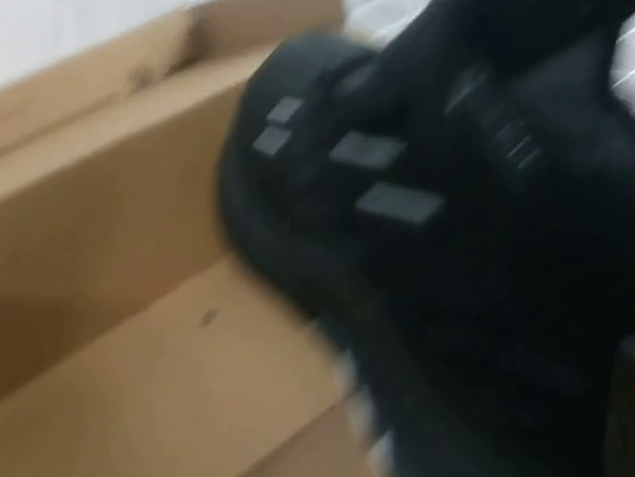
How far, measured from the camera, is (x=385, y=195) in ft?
0.766

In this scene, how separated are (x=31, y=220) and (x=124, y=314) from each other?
98 millimetres

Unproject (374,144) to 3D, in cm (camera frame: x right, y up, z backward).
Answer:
(1.6, 2.7, -24.1)

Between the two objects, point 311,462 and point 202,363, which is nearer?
point 311,462

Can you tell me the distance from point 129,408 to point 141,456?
1.26 inches

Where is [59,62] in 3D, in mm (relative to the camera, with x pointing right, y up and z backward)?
(-186, 128, -631)

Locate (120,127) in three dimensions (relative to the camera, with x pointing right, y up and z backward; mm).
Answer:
(-113, 64, -499)

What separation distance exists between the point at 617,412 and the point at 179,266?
1.448ft

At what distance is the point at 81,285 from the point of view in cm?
48.8

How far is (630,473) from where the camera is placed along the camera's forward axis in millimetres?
103

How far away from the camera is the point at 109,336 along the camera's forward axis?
20.55 inches

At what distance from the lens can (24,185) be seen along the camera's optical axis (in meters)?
0.437

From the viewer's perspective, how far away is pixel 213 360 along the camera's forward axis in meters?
0.509

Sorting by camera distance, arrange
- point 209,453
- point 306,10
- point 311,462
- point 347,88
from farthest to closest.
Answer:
point 306,10 > point 209,453 > point 311,462 > point 347,88

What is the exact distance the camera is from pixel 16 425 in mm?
484

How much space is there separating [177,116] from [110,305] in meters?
0.121

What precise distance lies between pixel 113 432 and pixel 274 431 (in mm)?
88

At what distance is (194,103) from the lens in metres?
0.484

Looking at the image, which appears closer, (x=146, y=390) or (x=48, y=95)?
(x=146, y=390)

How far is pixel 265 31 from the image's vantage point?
606 millimetres

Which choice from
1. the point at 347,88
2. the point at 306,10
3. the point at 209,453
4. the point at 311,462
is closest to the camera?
the point at 347,88

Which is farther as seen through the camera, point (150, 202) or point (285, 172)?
point (150, 202)

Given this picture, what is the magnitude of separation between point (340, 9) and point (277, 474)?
313 millimetres
